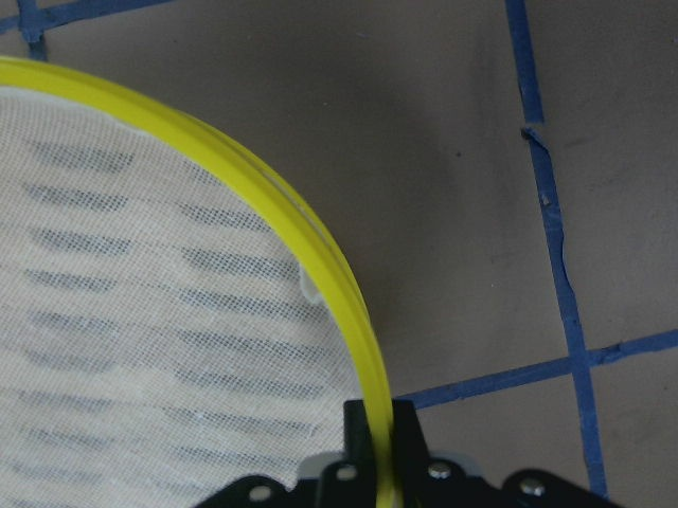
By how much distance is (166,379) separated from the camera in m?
0.168

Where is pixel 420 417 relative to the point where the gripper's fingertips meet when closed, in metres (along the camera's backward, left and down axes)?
(-0.116, -0.032, 0.034)

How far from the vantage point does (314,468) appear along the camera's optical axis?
0.129 meters

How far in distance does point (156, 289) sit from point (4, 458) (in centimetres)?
8.6

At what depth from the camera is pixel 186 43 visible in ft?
0.817

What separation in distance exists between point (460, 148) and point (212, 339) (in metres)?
0.166

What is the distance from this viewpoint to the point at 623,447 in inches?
11.13

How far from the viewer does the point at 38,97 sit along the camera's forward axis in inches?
5.47

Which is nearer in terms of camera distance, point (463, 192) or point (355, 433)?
point (355, 433)

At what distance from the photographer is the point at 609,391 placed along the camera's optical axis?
27.8 centimetres

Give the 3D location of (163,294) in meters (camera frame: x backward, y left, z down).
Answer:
(-0.162, 0.058, 0.013)

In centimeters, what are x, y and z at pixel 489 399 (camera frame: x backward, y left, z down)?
(-27.6, -8.3, 8.2)

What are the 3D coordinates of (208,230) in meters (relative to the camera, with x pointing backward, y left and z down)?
(-0.156, 0.042, -0.008)

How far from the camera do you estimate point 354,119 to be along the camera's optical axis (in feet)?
0.841

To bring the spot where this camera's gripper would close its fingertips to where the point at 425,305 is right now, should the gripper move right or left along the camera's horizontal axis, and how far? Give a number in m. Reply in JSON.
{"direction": "right", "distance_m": 0.034}

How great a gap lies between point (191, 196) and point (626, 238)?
0.767 ft

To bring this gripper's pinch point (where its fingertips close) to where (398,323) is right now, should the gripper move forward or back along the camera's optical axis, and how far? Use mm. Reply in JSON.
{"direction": "forward", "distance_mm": 109}

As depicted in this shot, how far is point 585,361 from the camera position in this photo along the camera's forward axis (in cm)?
27.6

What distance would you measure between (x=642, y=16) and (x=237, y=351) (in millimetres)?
266

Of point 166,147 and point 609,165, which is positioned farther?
point 609,165

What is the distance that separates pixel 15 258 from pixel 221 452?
94mm

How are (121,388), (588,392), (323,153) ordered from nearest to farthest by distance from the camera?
(121,388) < (323,153) < (588,392)

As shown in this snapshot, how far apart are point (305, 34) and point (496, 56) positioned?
0.326 ft

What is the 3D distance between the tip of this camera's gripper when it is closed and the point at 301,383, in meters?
0.029

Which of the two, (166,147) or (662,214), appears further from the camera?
(662,214)

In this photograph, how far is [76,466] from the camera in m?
0.175

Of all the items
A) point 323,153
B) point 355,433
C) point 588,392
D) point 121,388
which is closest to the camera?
point 355,433
